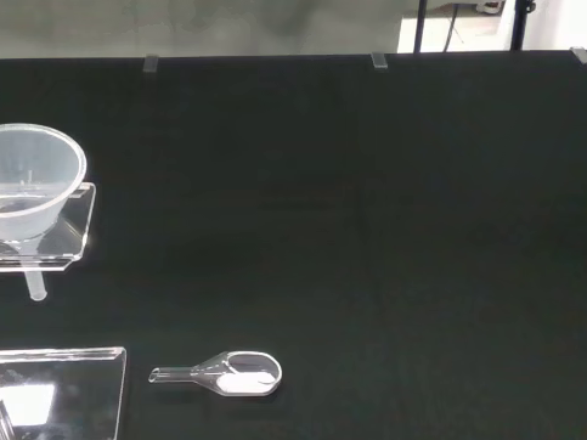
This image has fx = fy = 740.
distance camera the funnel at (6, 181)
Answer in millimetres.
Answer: Estimated at 464 millimetres.
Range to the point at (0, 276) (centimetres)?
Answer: Looks like 67.8 centimetres.
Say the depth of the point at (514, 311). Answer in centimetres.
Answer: Looks like 67.1 centimetres.
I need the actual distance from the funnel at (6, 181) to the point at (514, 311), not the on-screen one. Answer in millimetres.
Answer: Approximately 443 millimetres.
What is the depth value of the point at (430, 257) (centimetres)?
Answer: I'd say 72.4 centimetres.
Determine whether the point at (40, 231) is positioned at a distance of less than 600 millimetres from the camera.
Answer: yes
